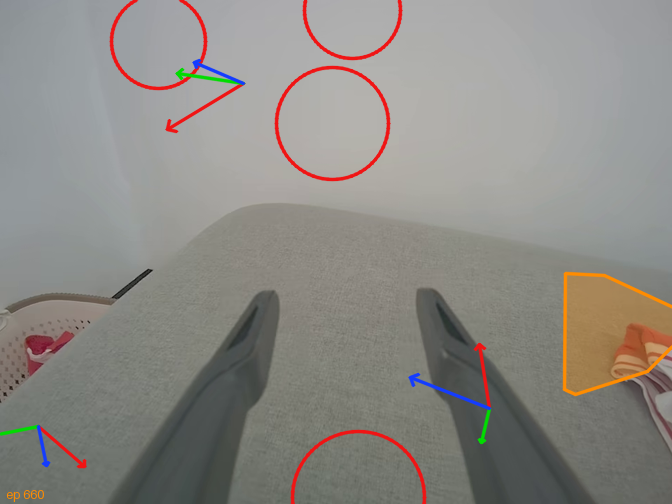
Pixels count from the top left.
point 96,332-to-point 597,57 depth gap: 5.8 in
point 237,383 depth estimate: 2.9 in
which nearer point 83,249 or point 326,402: Point 326,402
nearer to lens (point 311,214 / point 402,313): Point 402,313
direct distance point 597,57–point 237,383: 23.3 in
